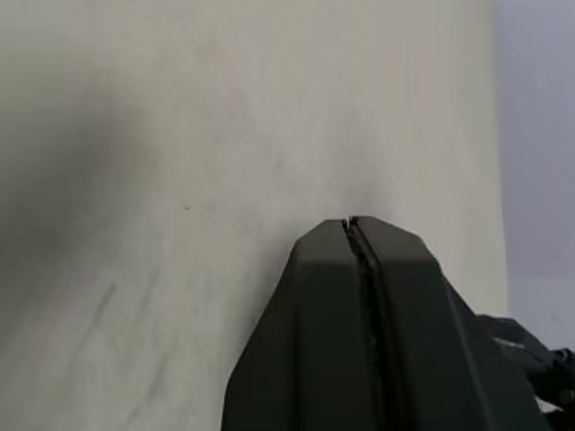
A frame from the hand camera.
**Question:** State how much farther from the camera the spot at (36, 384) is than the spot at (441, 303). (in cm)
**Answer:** 2.7

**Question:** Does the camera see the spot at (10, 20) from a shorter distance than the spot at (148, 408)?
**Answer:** Yes.

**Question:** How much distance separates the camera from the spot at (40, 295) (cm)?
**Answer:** 9.8

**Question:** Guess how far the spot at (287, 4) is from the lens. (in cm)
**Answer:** 20.2

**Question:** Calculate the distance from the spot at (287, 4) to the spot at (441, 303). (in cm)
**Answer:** 15.2

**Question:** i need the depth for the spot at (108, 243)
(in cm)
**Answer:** 11.2

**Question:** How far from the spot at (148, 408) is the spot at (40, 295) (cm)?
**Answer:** 3.3

